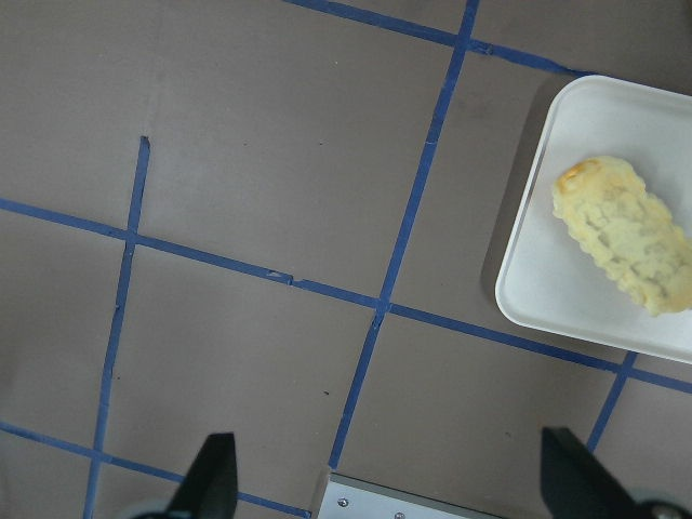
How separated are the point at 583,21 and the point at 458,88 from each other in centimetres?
11.0

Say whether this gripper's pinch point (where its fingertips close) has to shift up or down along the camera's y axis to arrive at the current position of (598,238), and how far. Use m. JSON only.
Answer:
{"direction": "up", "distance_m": 0.075}

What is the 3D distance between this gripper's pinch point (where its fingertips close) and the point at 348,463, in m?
0.388

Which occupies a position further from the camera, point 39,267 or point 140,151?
point 39,267

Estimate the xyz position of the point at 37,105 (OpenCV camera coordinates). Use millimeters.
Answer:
(-281, -139, 452)

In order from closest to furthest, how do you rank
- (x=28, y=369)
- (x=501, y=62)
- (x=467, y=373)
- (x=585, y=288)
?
(x=501, y=62) < (x=585, y=288) < (x=467, y=373) < (x=28, y=369)

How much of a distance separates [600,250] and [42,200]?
50.0 centimetres

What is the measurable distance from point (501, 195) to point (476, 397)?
7.76 inches

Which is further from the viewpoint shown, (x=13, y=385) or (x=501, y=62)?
(x=13, y=385)

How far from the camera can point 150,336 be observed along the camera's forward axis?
1.635ft

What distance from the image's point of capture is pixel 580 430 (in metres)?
0.492

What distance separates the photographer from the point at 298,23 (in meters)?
0.421

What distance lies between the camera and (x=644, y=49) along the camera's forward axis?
0.409 metres

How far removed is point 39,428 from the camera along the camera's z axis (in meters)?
0.533

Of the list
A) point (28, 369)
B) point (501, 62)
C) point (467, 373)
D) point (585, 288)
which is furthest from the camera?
point (28, 369)

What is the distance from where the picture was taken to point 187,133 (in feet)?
1.473

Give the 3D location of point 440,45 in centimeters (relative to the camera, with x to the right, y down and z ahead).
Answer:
(7.7, -17.8, 41.8)

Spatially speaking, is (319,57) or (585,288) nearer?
(319,57)

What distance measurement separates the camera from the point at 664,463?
494 millimetres

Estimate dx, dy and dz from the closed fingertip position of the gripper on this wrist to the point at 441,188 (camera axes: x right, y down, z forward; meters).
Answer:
(0.071, -0.120, 0.286)

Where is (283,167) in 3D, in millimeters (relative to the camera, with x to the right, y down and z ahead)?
(-58, -83, 450)

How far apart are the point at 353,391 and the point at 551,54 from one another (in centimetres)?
35.2

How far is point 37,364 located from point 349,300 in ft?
1.084

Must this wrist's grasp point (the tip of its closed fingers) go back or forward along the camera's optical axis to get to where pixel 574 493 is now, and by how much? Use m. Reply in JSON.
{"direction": "back", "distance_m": 0.037}

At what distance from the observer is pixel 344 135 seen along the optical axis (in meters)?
0.440

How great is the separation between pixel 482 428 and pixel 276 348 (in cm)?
21.9

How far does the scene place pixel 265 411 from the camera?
509mm
